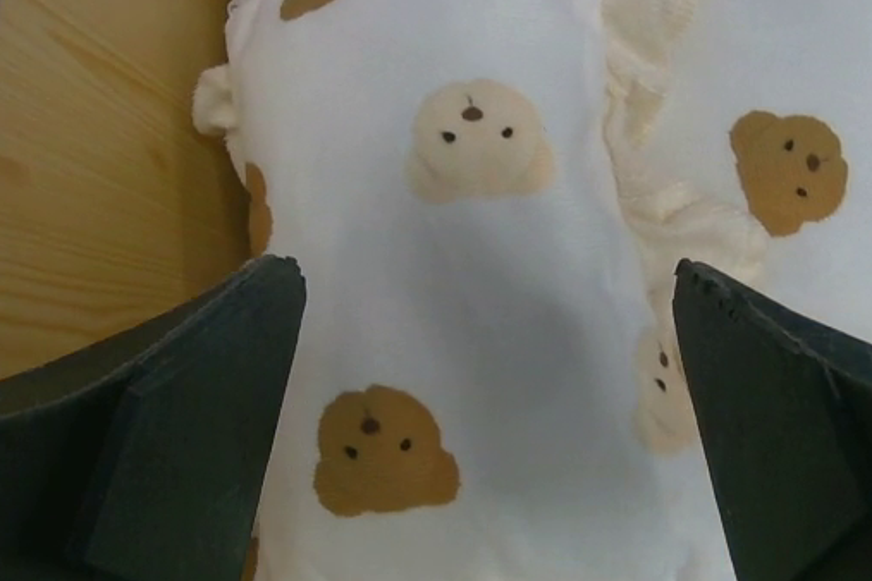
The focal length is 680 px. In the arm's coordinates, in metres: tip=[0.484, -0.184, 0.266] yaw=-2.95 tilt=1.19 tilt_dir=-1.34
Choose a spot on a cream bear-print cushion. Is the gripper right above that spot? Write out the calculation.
Cream bear-print cushion: pixel (487, 439)
Going straight down, the gripper lands at: (495, 291)
Error right in the image: about -0.003 m
Error up in the image: about -0.035 m
Image right, in the arm's axes = (cos(yaw), sin(yaw)) = (cos(-2.95), sin(-2.95)) = (-0.982, -0.190)
Image up, in the arm's axes = (-sin(yaw), cos(yaw)) = (0.190, -0.982)
Move = error right * image right + error up * image up = -0.003 * (-0.982, -0.190) + (-0.035) * (0.190, -0.982) = (-0.004, 0.035) m
New position = tip + move = (0.484, -0.184) + (-0.004, 0.035) = (0.480, -0.149) m
Length of the move = sqrt((-0.004)^2 + 0.035^2) = 0.035 m
Lined up (within 0.02 m)? 0.035 >= 0.02, so no
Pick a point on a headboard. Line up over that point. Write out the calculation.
Headboard: pixel (97, 214)
Going straight down, the gripper lands at: (495, 291)
Error right in the image: about -0.114 m
Error up in the image: about 0.025 m
Image right, in the arm's axes = (cos(yaw), sin(yaw)) = (cos(-2.95), sin(-2.95)) = (-0.982, -0.190)
Image up, in the arm's axes = (-sin(yaw), cos(yaw)) = (0.190, -0.982)
Move = error right * image right + error up * image up = -0.114 * (-0.982, -0.190) + 0.025 * (0.190, -0.982) = (0.117, -0.003) m
New position = tip + move = (0.484, -0.184) + (0.117, -0.003) = (0.601, -0.187) m
Length of the move = sqrt(0.117^2 + (-0.003)^2) = 0.117 m
Already lined up (within 0.02 m)? 0.117 >= 0.02, so no
